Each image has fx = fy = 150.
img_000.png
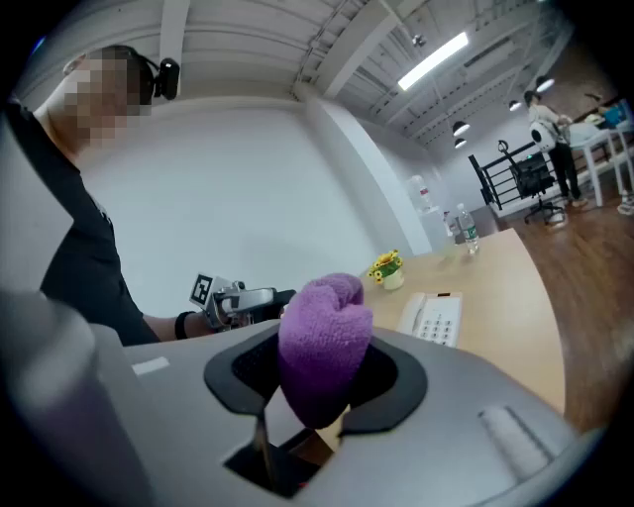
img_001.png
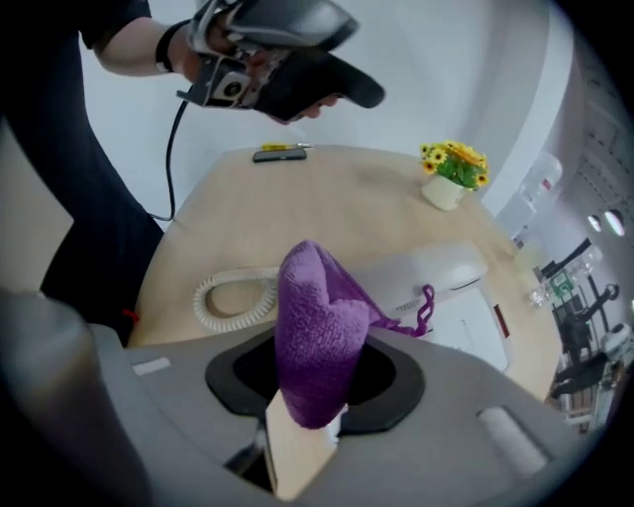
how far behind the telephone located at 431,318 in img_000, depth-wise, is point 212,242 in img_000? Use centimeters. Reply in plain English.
From the viewpoint, point 212,242 in img_000 is farther than the telephone located at 431,318 in img_000 by approximately 40.5 cm.

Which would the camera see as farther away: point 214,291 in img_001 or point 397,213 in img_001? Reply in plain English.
Of point 214,291 in img_001 and point 397,213 in img_001, the more remote from the camera is point 397,213 in img_001.

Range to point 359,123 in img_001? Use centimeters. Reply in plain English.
The z-distance from the camera to point 359,123 in img_001 is 49.9 cm.

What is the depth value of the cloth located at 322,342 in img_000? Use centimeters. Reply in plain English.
The cloth located at 322,342 in img_000 has a depth from the camera of 5.9 cm.

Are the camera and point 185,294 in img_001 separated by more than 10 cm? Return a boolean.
true

